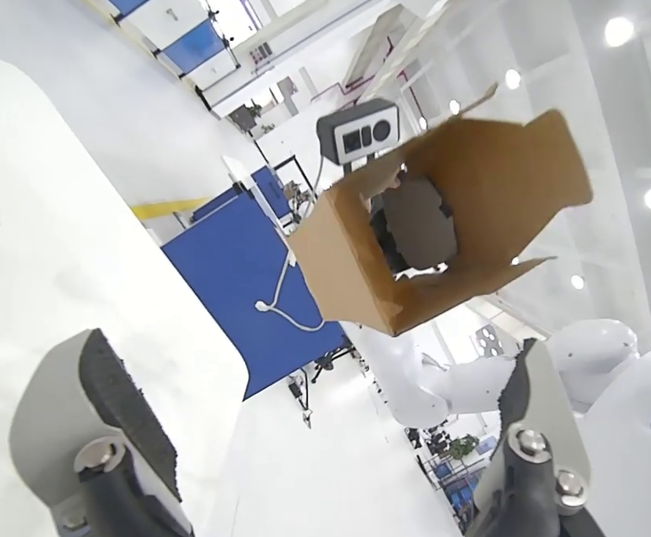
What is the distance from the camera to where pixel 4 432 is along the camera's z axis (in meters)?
0.25

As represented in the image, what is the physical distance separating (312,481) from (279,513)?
663 mm

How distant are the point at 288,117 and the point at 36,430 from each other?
7.65m

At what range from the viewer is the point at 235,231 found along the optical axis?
1224 millimetres

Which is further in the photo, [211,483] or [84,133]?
[84,133]

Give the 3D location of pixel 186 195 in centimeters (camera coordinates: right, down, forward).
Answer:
(-117.7, -60.6, 336.9)

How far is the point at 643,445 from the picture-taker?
0.31 meters

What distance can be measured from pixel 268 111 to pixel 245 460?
21.119 ft

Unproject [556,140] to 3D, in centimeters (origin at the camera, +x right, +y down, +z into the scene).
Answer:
(8.8, -4.9, 14.6)

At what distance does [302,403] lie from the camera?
318.7 centimetres

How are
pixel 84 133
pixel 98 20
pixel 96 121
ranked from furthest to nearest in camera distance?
pixel 98 20 → pixel 96 121 → pixel 84 133

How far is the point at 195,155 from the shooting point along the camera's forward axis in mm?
4359

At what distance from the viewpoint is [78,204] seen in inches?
20.58

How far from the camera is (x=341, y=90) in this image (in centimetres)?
727.6

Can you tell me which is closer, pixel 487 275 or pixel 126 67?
pixel 487 275

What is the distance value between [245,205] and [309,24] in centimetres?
523.1

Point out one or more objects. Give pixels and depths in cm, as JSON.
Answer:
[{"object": "carton", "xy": [452, 224], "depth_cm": 23.3}]

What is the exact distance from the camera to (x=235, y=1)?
5.73 metres
